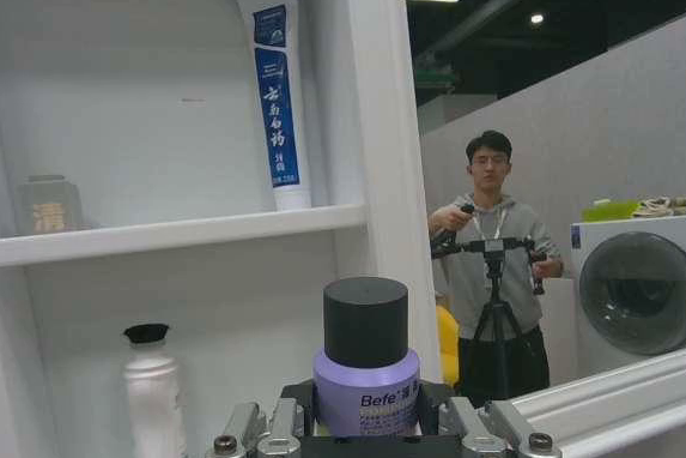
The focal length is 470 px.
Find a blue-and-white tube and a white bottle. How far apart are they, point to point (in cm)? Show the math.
Blue-and-white tube: pixel (279, 96), depth ≈ 40.0 cm
White bottle: pixel (157, 422), depth ≈ 34.5 cm
Gap in the image plane ≈ 27.4 cm
Depth gap = 40.0 - 34.5 = 5.5 cm
Straight-line distance = √(gap in the image plane² + depth gap²) = √(27.4² + 5.5²) = 27.9 cm
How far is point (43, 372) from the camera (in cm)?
37.1
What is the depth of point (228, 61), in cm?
42.4
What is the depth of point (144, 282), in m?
0.398
